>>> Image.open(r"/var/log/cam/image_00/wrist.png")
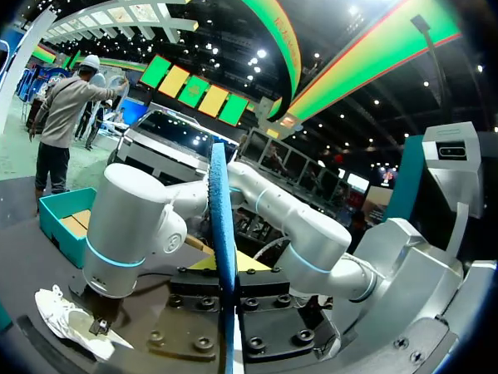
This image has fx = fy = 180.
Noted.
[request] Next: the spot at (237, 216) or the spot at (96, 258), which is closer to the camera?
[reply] The spot at (96, 258)
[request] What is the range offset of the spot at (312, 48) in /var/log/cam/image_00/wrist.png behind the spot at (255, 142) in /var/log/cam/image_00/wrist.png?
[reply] ~1.13 m
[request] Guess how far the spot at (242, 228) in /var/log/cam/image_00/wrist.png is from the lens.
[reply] ~2.57 m
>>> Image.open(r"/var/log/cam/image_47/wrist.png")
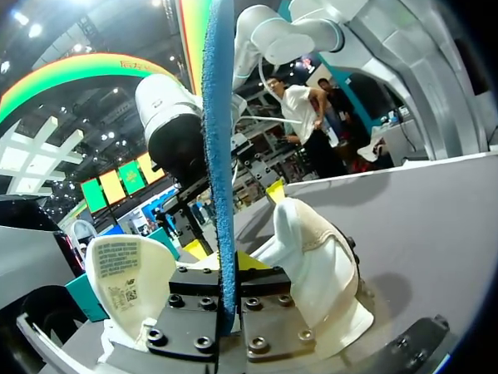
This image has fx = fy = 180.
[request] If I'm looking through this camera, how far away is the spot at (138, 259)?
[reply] ~0.10 m
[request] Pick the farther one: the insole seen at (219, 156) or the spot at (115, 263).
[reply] The spot at (115, 263)
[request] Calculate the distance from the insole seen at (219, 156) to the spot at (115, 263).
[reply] ~0.10 m
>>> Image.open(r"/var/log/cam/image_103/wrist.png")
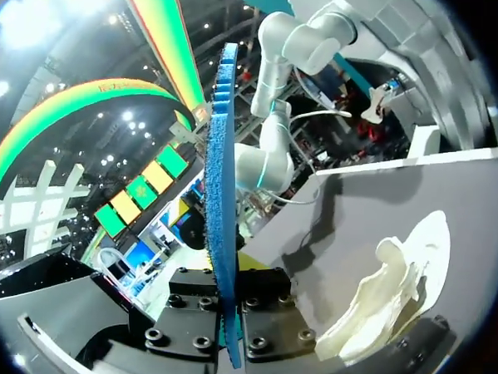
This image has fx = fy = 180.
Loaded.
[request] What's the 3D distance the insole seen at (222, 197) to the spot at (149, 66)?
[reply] ~5.51 m
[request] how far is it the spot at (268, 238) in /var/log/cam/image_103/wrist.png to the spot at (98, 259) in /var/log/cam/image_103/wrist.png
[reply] ~6.22 m
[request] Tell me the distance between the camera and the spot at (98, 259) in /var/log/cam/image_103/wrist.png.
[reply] ~3.82 m
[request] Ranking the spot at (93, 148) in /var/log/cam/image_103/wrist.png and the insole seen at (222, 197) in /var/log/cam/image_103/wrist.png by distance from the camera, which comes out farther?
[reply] The spot at (93, 148) in /var/log/cam/image_103/wrist.png
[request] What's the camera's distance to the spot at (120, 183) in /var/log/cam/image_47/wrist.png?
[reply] ~5.37 m
